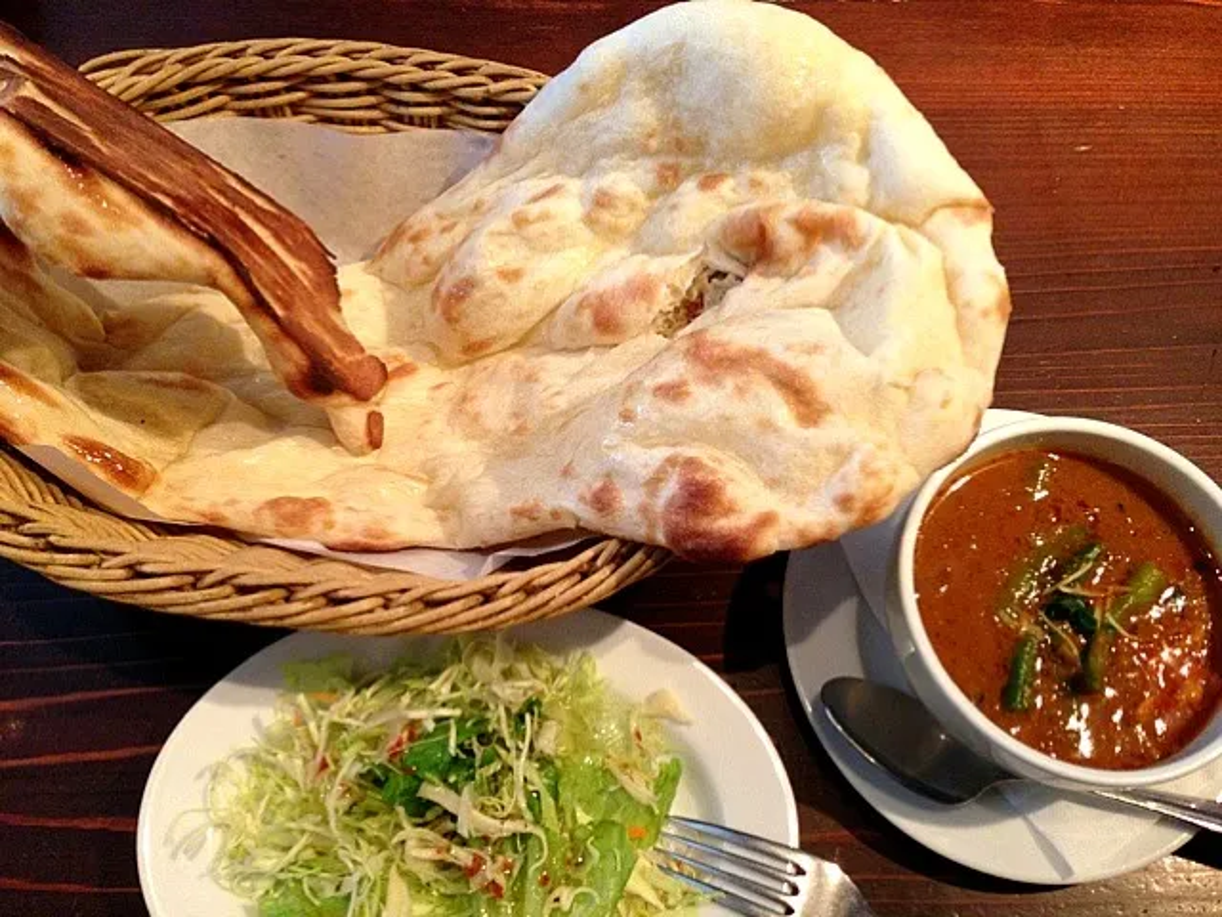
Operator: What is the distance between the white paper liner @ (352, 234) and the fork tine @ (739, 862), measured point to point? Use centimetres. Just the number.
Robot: 31.9
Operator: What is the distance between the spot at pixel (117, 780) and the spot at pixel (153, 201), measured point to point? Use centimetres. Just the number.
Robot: 21.3
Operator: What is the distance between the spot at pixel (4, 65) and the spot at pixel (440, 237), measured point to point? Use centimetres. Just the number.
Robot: 17.3
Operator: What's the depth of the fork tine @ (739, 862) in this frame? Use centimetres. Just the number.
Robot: 51.7
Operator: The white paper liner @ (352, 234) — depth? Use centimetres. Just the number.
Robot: 65.2
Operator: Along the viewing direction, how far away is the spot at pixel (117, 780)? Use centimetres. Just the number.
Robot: 54.7
